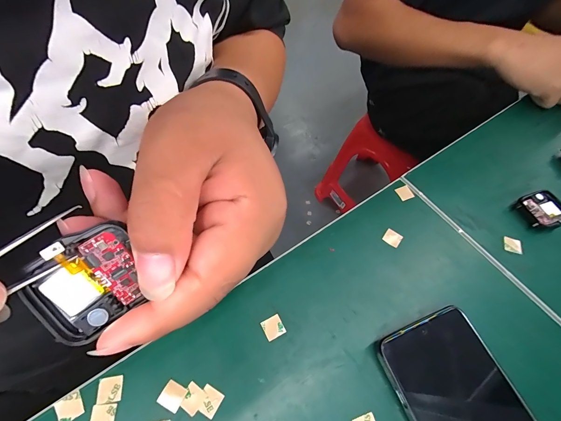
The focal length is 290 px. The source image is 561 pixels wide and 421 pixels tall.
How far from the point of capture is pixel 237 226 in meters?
0.115

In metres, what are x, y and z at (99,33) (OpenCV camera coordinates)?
(-0.086, -0.084, 0.137)

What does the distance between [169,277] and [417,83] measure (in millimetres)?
581

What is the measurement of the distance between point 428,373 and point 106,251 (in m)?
0.219

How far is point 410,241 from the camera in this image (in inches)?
10.68

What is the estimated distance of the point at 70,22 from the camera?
0.129 m

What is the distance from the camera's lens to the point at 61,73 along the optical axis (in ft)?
0.448

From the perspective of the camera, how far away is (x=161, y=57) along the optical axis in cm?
16.4

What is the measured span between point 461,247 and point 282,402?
20.8 centimetres

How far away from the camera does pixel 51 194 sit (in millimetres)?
171

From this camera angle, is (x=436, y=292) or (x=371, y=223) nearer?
(x=436, y=292)

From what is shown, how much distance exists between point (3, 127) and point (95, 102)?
0.134ft

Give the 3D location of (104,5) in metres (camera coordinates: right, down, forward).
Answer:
(-0.082, -0.096, 0.134)

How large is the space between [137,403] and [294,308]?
125 millimetres

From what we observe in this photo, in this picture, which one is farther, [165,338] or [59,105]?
[165,338]

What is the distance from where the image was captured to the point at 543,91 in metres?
0.396

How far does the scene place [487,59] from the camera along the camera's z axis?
0.390 meters

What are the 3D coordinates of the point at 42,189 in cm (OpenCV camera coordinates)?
(-13.7, -1.2, 16.6)

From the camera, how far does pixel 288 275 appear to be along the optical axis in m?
0.246

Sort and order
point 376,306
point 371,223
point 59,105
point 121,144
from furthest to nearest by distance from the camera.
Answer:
point 371,223
point 376,306
point 121,144
point 59,105

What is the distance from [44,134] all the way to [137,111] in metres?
0.046

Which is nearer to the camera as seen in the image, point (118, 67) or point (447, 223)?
point (118, 67)

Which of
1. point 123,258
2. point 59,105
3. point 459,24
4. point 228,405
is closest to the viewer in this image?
point 123,258
